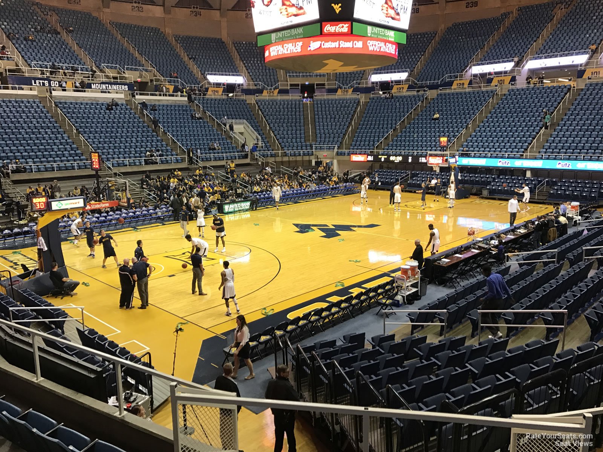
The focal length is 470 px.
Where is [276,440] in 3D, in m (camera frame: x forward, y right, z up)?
(5.81, -0.31, -2.63)

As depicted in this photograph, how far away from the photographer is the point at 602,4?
38.0m

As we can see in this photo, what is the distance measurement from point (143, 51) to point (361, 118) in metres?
20.5

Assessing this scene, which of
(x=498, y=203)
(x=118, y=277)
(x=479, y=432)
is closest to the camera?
(x=479, y=432)

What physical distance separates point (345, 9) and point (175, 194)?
44.8 ft

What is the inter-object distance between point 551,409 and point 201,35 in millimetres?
48967

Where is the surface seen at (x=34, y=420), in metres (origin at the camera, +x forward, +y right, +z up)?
(5.24, -2.95, -2.16)

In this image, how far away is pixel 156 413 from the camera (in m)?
7.51

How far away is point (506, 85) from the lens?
1495 inches

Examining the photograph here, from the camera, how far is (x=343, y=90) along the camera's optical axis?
1805 inches

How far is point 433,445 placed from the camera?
544 centimetres

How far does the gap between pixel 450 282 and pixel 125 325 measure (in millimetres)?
9053

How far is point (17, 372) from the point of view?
6.26 meters

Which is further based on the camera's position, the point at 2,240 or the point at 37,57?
the point at 37,57

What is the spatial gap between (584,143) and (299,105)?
24.2m

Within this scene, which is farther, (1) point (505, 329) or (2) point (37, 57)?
(2) point (37, 57)

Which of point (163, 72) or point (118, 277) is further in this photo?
point (163, 72)

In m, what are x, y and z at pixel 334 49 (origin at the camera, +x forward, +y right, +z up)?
(17.45, 1.20, 6.52)

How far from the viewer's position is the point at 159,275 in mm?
15359

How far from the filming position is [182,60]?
145ft

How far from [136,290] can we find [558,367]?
36.9ft

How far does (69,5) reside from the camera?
4147cm

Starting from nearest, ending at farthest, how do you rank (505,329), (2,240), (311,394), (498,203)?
(311,394) < (505,329) < (2,240) < (498,203)
